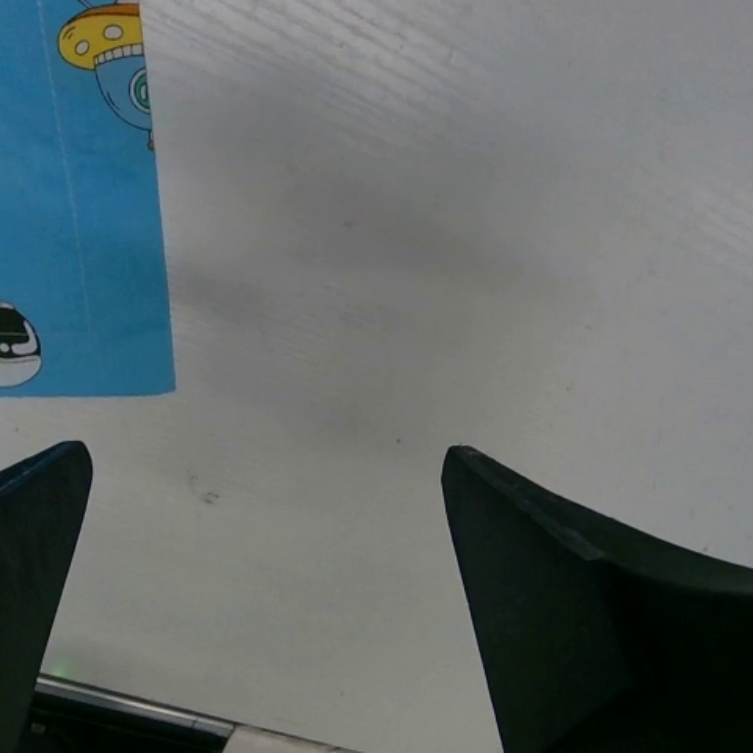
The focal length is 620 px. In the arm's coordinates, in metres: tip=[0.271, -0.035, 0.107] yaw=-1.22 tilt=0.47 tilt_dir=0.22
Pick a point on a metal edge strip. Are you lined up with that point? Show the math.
Metal edge strip: pixel (52, 686)
Where the gripper would land: (260, 333)
Offset right in the image ≈ -0.114 m
Offset up in the image ≈ -0.199 m
Image right, in the arm's axes = (cos(yaw), sin(yaw)) = (cos(-1.22), sin(-1.22)) = (0.344, -0.939)
Image up, in the arm's axes = (-sin(yaw), cos(yaw)) = (0.939, 0.344)
Move = offset right × image right + offset up × image up = -0.114 × (0.344, -0.939) + (-0.199) × (0.939, 0.344) = (-0.226, 0.039) m
Target = tip + move = (0.271, -0.035) + (-0.226, 0.039) = (0.045, 0.004) m
Length of the move = √((-0.226)² + 0.039²) = 0.229 m
Lined up (within 0.02 m)? 0.229 ≥ 0.02, so no
